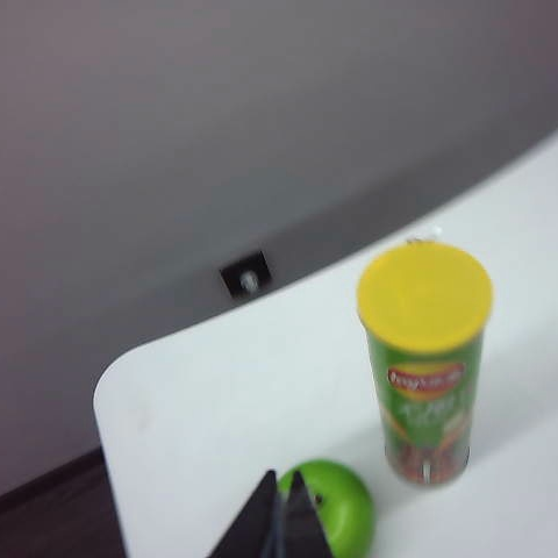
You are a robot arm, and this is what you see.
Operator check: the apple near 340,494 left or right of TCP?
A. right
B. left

A

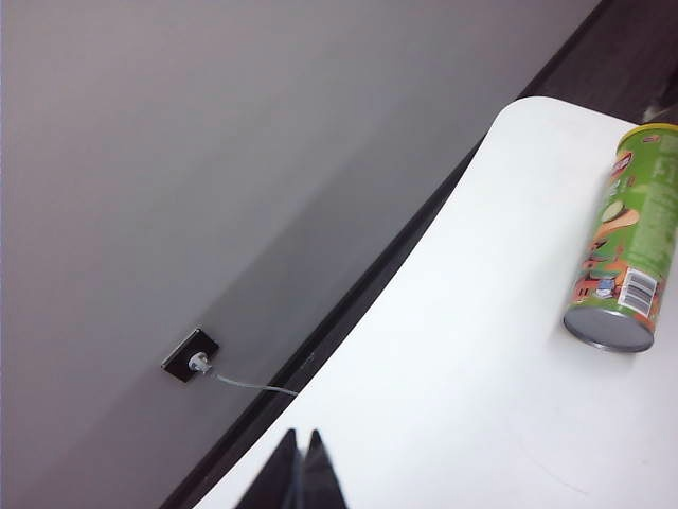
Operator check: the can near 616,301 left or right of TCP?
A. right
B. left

A

